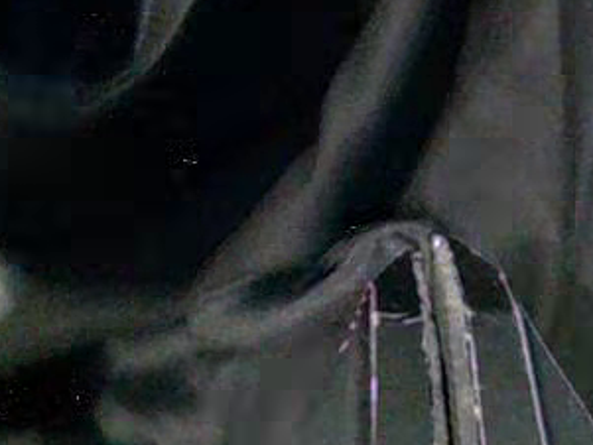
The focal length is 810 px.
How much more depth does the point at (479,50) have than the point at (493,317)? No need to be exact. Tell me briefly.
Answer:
It's 42 millimeters farther away.
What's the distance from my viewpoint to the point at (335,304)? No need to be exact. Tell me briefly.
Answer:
Close to 107 millimeters.
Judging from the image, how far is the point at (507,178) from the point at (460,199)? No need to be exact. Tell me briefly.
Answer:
Estimated: 9 millimeters.
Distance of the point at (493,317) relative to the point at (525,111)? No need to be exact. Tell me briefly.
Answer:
About 46 millimeters apart.
